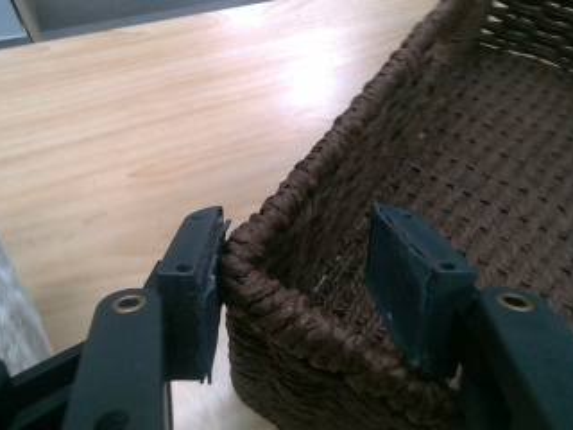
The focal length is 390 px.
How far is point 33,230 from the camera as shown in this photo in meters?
0.219

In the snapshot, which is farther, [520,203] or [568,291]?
[520,203]

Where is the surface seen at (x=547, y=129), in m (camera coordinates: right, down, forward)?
(0.193, -0.063, 0.301)

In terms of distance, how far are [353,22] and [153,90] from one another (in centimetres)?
21.8

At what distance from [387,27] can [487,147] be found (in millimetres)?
184

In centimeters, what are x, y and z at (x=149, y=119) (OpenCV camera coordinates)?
(-10.3, -7.2, 28.4)

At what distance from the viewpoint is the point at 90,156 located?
256 millimetres

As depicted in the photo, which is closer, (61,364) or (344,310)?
(61,364)

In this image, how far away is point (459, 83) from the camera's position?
0.323m

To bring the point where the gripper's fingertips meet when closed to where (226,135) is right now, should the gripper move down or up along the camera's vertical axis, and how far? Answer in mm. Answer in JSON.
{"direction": "up", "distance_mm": 66}

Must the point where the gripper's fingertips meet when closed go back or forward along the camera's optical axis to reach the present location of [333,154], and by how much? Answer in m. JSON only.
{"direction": "forward", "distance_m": 0.035}

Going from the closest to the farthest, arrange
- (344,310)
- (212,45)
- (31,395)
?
1. (31,395)
2. (344,310)
3. (212,45)

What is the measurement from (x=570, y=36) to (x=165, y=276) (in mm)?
395

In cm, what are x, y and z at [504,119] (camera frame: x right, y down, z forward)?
(16.3, -7.2, 30.3)

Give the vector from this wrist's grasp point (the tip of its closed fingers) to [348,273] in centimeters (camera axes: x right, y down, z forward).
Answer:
(3.3, 2.5, 10.7)

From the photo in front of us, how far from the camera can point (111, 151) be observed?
0.857ft

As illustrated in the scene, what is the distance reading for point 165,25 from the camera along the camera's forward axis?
35.9cm

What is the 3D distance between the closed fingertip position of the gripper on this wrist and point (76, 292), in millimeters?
148

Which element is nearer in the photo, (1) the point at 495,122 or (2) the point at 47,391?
(2) the point at 47,391

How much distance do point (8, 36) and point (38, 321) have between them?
1.440 metres

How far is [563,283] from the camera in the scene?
22.7 centimetres

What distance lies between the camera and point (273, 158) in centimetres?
27.4

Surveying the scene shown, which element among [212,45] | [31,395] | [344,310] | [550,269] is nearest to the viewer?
[31,395]

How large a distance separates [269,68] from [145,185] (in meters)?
0.158

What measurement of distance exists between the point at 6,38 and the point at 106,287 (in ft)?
4.591

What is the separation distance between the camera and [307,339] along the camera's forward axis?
88 millimetres

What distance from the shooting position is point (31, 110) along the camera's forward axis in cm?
27.6
